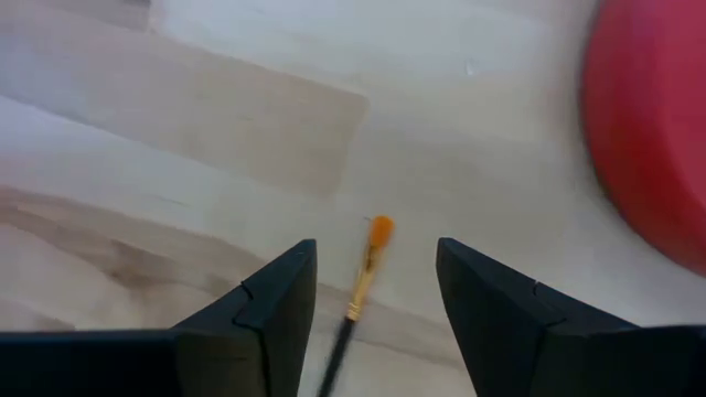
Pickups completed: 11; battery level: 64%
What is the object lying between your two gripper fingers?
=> It is a thin brush with a dark handle and an orange tip.
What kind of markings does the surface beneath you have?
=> Light and brownish wood-like patches and bands
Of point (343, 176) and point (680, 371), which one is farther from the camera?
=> point (343, 176)
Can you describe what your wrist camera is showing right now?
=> I see a pale wooden surface with a thin, dark-handled brush lying on it, its orange tip pointing away from me. Part of a rounded red object shows at the right edge. My two black gripper fingers reach in from the bottom on either side of the brush.
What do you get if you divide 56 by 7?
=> 8
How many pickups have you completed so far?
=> I have completed 11 pickups.
